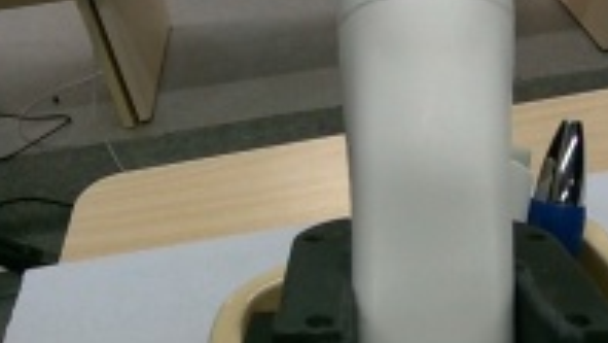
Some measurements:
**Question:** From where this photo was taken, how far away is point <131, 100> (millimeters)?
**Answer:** 1679

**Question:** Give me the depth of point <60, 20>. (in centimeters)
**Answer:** 230.5

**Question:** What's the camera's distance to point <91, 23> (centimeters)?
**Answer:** 155.4

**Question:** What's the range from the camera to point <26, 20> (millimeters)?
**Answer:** 2342

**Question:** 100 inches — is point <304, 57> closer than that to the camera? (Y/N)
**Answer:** Y

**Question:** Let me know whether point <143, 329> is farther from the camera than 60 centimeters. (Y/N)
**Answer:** N

